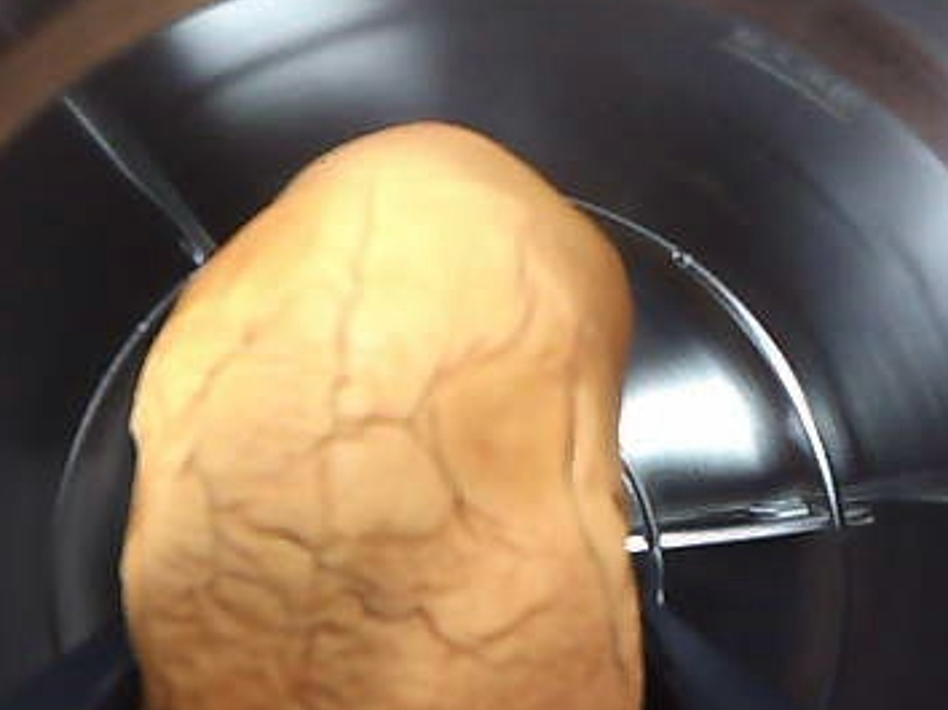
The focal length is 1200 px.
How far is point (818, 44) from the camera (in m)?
0.124
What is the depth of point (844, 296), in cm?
14.4
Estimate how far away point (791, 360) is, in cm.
15.8
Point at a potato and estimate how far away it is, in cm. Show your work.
Position in the image: (386, 598)
Edges: (121, 559), (630, 559)
Size in the image = 630 − 121 = 509 px
Real size ≈ 4.1 cm
Distance from the camera = focal length × real size ÷ size in the image = 1200 × 4.1 ÷ 509 = 9.7 cm
